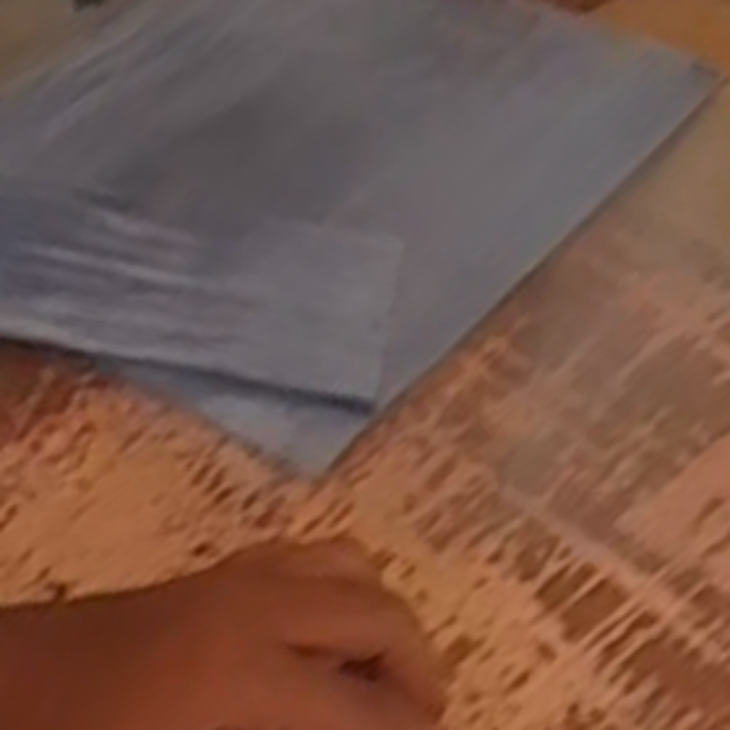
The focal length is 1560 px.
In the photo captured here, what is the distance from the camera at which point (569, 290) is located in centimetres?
71.1

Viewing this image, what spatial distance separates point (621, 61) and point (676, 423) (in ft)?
1.009

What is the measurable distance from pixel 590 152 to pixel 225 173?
19.4 centimetres

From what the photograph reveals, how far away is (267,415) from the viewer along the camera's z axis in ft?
2.011

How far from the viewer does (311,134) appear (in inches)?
31.17

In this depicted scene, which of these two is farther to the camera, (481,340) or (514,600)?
(481,340)

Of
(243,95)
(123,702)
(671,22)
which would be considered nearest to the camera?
(123,702)

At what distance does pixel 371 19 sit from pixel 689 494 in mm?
375

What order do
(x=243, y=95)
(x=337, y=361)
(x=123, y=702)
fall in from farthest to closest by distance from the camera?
1. (x=243, y=95)
2. (x=337, y=361)
3. (x=123, y=702)

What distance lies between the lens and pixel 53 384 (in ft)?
2.031

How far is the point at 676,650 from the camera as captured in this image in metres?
0.555

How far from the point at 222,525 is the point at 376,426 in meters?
0.080

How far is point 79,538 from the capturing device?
0.564m

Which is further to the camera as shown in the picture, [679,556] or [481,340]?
[481,340]

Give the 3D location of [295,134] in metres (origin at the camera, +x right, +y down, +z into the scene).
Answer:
(-0.035, -0.117, 0.787)

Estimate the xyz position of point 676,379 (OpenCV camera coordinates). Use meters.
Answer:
(0.132, 0.006, 0.671)

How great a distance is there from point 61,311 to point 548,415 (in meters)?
0.205

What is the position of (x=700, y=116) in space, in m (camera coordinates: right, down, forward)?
(0.178, -0.132, 0.836)

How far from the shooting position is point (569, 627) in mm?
558

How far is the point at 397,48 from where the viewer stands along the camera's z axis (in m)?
0.860

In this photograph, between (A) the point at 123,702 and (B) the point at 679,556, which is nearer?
(A) the point at 123,702

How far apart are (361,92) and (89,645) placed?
43.7cm

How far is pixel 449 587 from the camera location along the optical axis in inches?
22.21
